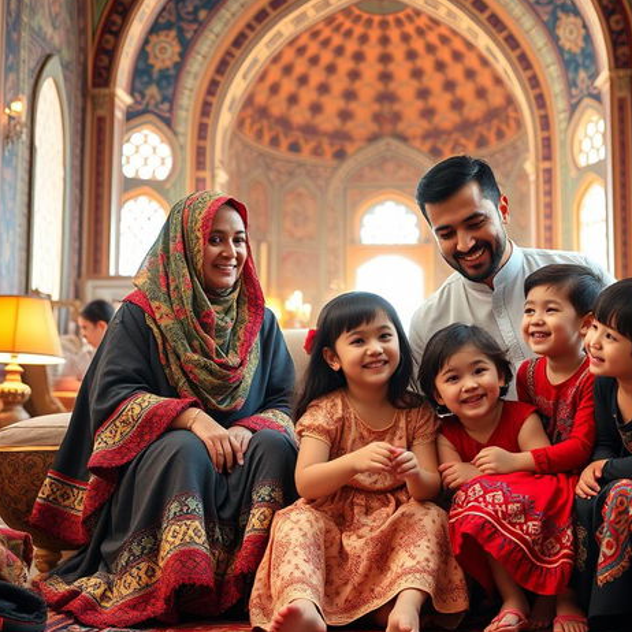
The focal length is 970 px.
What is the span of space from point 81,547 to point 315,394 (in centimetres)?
89

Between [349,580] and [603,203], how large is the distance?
29.2 ft

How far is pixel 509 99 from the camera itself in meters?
14.5

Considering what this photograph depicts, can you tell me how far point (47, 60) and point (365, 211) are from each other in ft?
27.6

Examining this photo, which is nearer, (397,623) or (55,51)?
(397,623)

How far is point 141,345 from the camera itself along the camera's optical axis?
9.37 ft

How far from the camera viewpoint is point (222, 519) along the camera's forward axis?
2627 mm

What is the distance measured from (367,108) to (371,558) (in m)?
13.8

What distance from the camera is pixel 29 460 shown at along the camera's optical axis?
331cm

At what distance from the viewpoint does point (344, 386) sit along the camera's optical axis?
107 inches

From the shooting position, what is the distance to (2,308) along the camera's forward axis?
5.60 meters

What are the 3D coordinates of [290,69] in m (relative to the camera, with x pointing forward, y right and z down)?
(14.67, -0.38, -3.72)

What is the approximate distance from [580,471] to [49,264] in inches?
280

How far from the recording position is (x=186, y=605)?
2553 mm

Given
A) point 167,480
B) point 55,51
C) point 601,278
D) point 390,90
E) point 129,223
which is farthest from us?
point 390,90

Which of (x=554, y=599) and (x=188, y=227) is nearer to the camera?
(x=554, y=599)

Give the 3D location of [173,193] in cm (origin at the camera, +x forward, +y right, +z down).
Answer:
(1098, -160, -138)

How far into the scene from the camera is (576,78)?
1062 centimetres

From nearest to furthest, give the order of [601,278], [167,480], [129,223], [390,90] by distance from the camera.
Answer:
[167,480] < [601,278] < [129,223] < [390,90]

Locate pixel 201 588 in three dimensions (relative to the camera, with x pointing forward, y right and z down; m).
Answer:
(2.51, -0.30, 0.71)

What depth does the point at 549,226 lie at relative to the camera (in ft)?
37.5

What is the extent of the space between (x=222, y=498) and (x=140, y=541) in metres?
0.25

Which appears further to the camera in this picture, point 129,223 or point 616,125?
point 129,223
